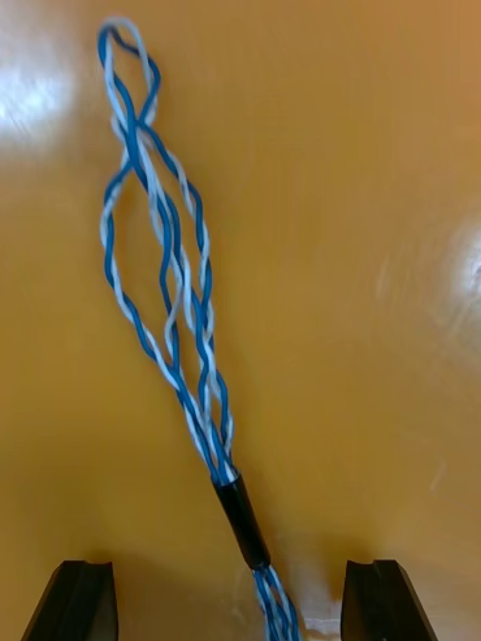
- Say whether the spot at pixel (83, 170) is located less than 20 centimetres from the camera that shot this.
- yes
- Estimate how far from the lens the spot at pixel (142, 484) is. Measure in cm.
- 10.4 centimetres
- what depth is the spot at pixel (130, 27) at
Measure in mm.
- 89 millimetres
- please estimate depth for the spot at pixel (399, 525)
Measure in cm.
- 10.7 centimetres
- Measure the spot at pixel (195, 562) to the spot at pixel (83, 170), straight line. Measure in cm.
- 8.2 centimetres
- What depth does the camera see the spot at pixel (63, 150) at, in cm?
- 9.2 centimetres
